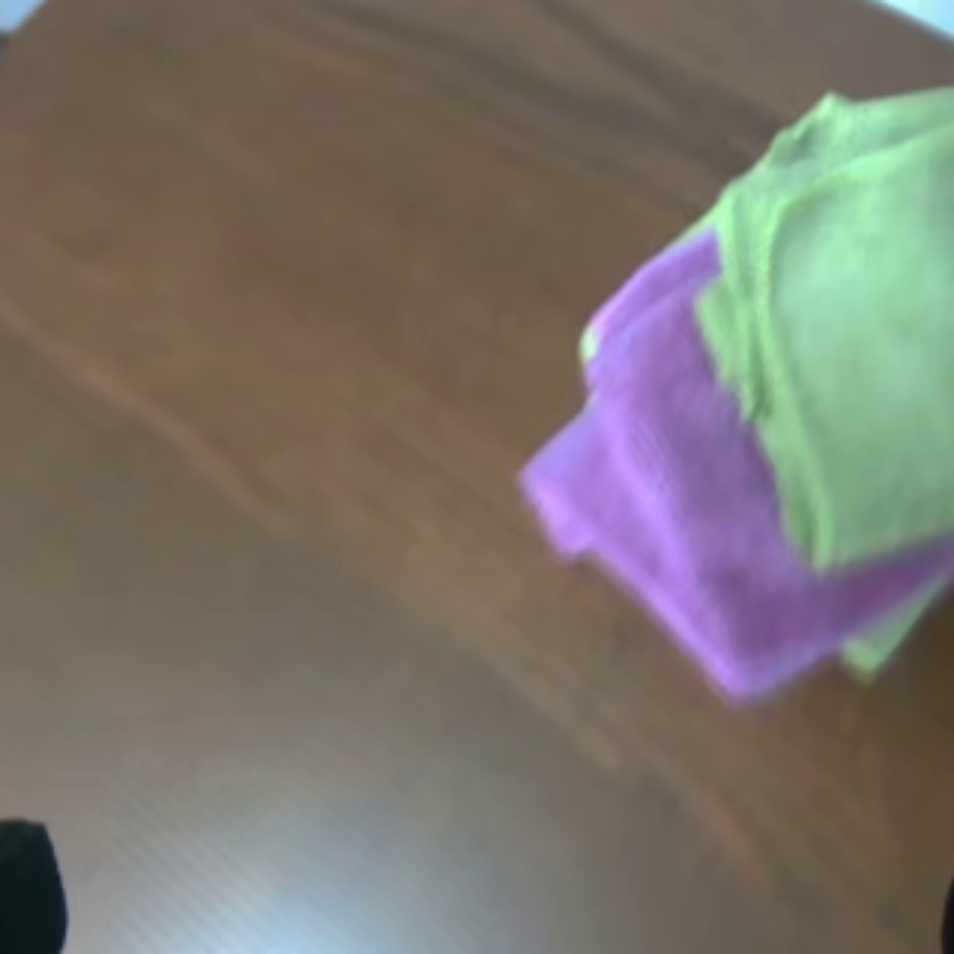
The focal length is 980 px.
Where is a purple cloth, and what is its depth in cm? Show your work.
Pixel: (650, 479)
Opposite edges: (596, 354), (871, 624)
Span in the image = sqrt((871 - 596)^2 + (624 - 354)^2) = 385 px
Physical span: about 12.3 cm
Depth = focal length * physical span / span in the image = 980 * 12.3 / 385 = 31.3 cm
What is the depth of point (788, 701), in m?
0.362
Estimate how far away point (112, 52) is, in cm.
47.1
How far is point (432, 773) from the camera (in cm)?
36.7
